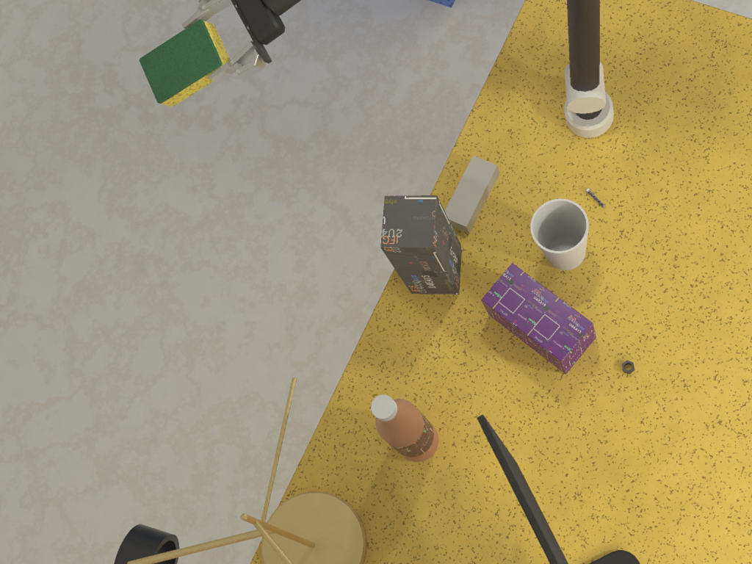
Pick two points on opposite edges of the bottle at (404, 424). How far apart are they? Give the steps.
Real span ≈ 5.7 cm
Opposite edges: (387, 442), (419, 411)
Span in pixels = √((419 − 387)² + (442 − 411)²) = 45 px
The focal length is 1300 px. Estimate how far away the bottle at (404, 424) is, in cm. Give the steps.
Distance from the camera = focal length × real span / span in pixels = 1300 × 5.7 / 45 = 164.7 cm
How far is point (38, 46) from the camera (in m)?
3.040
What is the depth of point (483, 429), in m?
1.392
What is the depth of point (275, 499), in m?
2.592
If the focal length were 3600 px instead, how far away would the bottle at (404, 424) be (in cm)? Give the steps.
Distance from the camera = focal length × real span / span in pixels = 3600 × 5.7 / 45 = 456.0 cm
